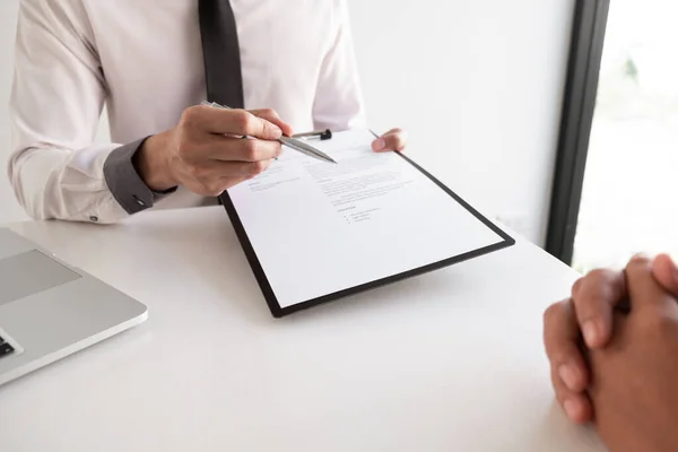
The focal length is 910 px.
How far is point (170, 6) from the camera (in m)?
1.016
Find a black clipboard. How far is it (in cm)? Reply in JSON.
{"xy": [371, 284], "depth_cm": 73.5}
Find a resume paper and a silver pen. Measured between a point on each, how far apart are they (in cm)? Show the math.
Resume paper: pixel (349, 218), depth ≈ 80.3 cm
Silver pen: pixel (289, 140), depth ≈ 79.8 cm
Offset across the image ≈ 8.6 cm
Depth offset = 80.3 - 79.8 = 0.5 cm
Straight-line distance = sqrt(offset across the image^2 + depth offset^2) = sqrt(8.6^2 + 0.5^2) = 8.6 cm
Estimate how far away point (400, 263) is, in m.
0.756
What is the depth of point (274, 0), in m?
1.076
